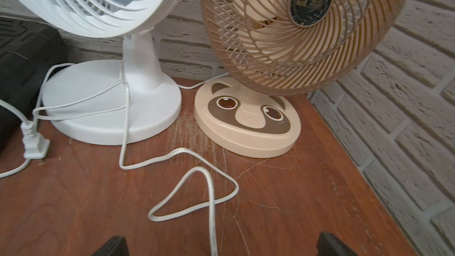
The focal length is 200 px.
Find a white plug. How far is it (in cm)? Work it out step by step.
Position in the image: (37, 143)
Edge pixels: (33, 123), (37, 159)
Apparent size = sqrt((37 - 33)**2 + (159 - 123)**2) = 36 px
Real size ~ 4.4 cm
Distance = focal length * real size / apparent size = 200 * 4.4 / 36 = 24.4 cm
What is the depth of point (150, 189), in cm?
25.9
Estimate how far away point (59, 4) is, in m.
0.202
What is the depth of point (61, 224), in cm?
21.2
